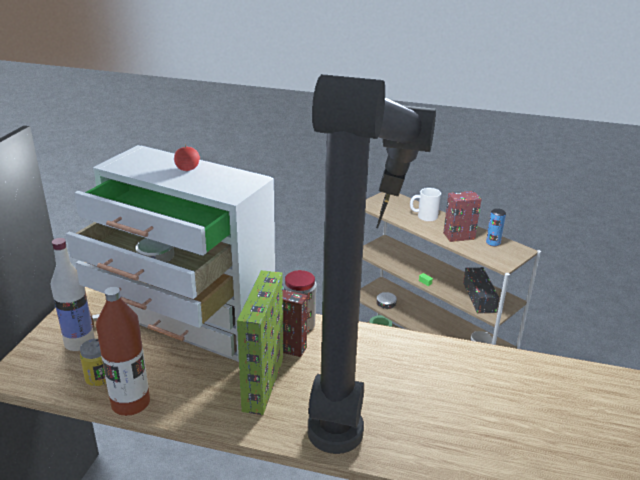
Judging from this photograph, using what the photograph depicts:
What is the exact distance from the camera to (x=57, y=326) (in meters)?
1.76

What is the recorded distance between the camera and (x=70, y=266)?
159.2cm

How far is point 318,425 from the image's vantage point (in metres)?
1.43

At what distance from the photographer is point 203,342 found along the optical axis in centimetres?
166.8

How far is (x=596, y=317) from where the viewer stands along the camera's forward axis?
3.21 metres

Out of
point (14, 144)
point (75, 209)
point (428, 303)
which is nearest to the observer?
point (14, 144)

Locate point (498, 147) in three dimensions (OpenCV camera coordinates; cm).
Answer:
(136.3, -70.6, 505.9)

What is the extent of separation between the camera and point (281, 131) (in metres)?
5.25

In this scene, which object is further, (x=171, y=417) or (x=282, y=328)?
(x=282, y=328)

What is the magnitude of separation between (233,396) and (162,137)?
3.86m

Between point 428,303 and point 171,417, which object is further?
point 428,303

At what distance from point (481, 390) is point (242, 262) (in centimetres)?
64.7

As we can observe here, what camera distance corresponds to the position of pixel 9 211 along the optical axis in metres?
1.75

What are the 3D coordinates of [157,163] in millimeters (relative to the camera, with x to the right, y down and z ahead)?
(-395, -186, 1611)

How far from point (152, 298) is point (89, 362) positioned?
21.7 centimetres

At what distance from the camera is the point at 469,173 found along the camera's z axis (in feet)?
15.20

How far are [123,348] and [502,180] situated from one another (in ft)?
11.87
